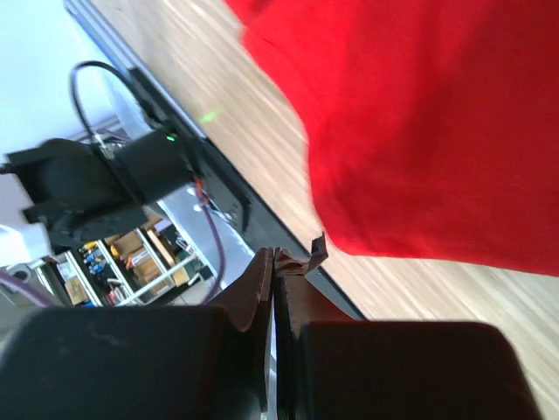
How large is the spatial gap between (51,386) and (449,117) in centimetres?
11.1

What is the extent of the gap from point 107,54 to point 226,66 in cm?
29.7

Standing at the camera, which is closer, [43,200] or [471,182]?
[471,182]

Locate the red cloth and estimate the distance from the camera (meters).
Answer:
(419, 115), 0.111 meters

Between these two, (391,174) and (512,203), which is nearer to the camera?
(512,203)

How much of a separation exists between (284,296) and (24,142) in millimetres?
655

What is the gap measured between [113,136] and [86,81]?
100 millimetres

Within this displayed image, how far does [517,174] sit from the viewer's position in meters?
0.10

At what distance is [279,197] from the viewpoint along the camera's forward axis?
0.806 feet

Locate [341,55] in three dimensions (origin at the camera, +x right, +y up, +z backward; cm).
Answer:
(2.2, 5.6, -12.3)

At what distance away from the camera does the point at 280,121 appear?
0.607ft

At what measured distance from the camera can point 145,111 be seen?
0.37 metres

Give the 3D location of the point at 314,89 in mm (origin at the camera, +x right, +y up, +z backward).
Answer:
(14, 51, -145)

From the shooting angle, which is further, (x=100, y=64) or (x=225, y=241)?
(x=225, y=241)

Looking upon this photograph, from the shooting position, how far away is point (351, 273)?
221 mm

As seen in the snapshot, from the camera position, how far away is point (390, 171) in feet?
0.45

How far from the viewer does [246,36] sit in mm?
160

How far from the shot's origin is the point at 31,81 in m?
0.51
